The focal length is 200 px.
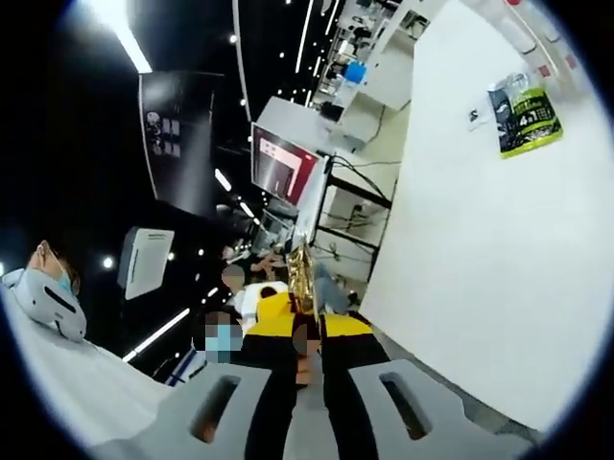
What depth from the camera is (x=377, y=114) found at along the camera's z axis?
317.9 centimetres

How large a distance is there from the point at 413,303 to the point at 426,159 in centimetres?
30.6

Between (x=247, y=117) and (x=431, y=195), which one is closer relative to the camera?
(x=431, y=195)

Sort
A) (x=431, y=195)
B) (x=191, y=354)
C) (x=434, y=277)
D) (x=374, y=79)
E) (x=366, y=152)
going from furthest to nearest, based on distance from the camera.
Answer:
(x=191, y=354) > (x=366, y=152) > (x=374, y=79) > (x=431, y=195) > (x=434, y=277)

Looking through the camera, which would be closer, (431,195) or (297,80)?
(431,195)

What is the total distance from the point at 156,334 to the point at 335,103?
17.959 ft

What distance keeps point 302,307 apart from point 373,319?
1.050ft

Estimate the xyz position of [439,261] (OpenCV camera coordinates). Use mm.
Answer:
(197, 53, 257)

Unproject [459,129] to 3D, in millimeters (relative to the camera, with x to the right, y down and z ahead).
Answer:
(290, -187, 279)

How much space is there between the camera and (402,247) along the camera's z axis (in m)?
0.372

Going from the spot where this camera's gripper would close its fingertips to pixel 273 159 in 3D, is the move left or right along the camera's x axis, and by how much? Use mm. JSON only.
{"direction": "left", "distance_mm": 125}

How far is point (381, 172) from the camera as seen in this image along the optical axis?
6.710ft

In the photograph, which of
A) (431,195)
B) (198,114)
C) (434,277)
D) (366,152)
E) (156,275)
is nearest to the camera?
(434,277)

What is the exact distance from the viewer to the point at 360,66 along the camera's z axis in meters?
2.161

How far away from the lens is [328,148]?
4.156m

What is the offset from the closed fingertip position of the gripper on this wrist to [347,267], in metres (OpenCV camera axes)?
(0.354, 0.338, 1.741)

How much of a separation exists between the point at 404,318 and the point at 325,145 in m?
4.296

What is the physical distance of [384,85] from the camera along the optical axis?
2107 millimetres

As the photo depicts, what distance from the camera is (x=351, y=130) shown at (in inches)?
132.50

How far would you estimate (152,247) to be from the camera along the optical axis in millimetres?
2027

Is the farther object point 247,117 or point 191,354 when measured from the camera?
point 191,354

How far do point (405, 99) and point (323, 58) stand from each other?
3.408 meters

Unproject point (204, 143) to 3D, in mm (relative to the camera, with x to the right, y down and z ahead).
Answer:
(-327, -261, 539)

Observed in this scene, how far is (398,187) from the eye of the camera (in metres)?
0.474

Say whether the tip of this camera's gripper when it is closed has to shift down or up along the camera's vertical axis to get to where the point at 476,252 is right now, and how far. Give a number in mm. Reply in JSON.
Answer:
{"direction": "up", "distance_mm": 22}

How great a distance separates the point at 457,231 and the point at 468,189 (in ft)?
0.229

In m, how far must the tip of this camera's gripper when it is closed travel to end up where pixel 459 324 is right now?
0.188
